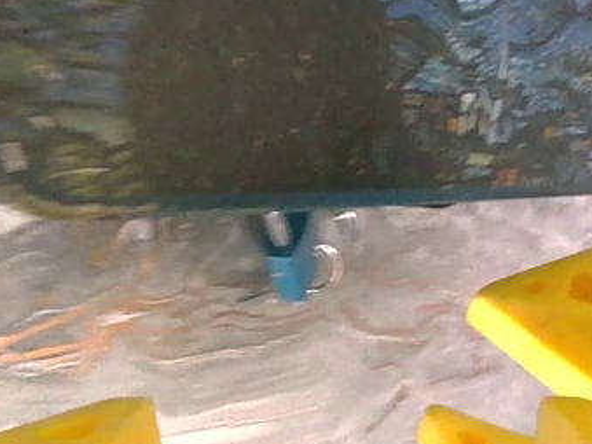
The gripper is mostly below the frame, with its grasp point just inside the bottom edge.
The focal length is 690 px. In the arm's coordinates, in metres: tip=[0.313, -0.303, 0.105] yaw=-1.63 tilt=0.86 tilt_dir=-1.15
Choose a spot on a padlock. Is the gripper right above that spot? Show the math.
Padlock: at (289, 256)
Where the gripper would land: (65, 308)
Gap right in the image ≈ 0.048 m
Gap up in the image ≈ 0.009 m
Image right, in the arm's axes = (cos(yaw), sin(yaw)) = (cos(-1.63), sin(-1.63)) = (-0.059, -0.998)
Image up, in the arm's axes = (-sin(yaw), cos(yaw)) = (0.998, -0.059)
Move = gap right × image right + gap up × image up = 0.048 × (-0.059, -0.998) + 0.009 × (0.998, -0.059) = (0.006, -0.048) m
New position = tip + move = (0.313, -0.303) + (0.006, -0.048) = (0.319, -0.351) m
Length of the move = √(0.006² + (-0.048)²) = 0.048 m
Lined up (within 0.02 m)? 0.048 ≥ 0.02, so no
